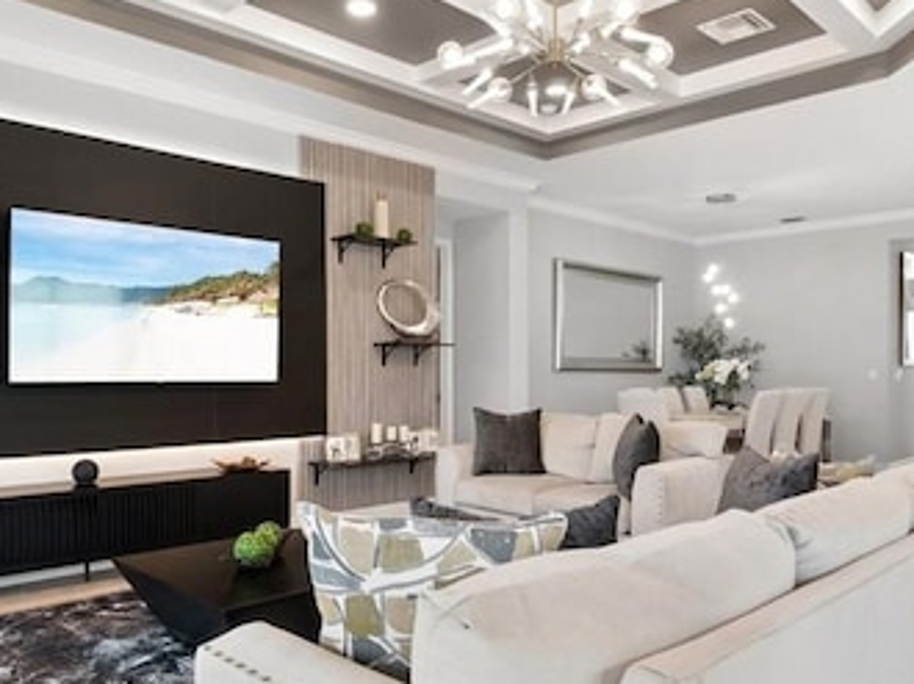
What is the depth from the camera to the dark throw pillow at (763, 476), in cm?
273.2
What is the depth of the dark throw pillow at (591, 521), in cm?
171.5
